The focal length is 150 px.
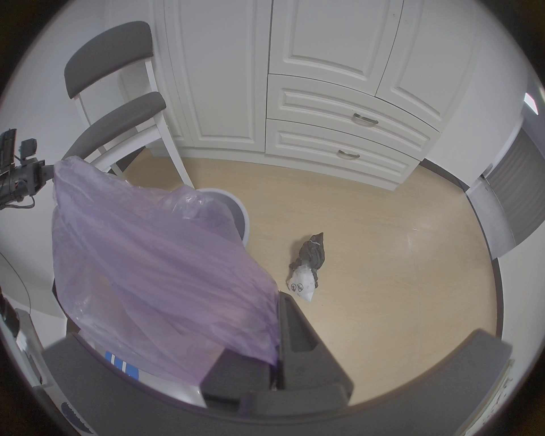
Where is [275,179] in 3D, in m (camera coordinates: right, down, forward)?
(0.016, -0.195, 0.720)

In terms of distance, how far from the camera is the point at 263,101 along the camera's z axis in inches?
19.03

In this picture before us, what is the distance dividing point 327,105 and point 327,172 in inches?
13.78

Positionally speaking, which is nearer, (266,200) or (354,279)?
(354,279)

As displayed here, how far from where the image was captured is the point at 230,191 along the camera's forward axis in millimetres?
664

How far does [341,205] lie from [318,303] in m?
0.448

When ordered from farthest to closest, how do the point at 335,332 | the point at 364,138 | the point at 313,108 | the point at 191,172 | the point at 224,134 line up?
1. the point at 191,172
2. the point at 224,134
3. the point at 364,138
4. the point at 313,108
5. the point at 335,332

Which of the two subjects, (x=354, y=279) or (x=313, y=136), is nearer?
(x=354, y=279)

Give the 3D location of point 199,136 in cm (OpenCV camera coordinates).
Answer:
(-37.1, -41.8, 64.9)

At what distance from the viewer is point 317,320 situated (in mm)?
409

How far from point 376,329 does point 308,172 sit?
0.771m

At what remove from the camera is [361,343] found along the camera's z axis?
362mm

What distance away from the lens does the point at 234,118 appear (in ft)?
1.833

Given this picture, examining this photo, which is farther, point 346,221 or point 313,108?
point 346,221

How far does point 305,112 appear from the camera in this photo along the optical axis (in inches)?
19.50

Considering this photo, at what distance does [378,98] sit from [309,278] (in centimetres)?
68.6

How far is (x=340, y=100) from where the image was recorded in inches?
16.69

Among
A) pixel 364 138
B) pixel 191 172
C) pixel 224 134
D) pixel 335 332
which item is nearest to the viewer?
pixel 335 332

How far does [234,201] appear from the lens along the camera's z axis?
1.121 ft

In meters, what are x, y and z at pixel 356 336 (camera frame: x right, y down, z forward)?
(0.286, 0.402, 0.376)

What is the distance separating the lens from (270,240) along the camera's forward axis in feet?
1.801

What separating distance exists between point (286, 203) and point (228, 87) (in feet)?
1.778

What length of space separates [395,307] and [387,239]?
0.303 m
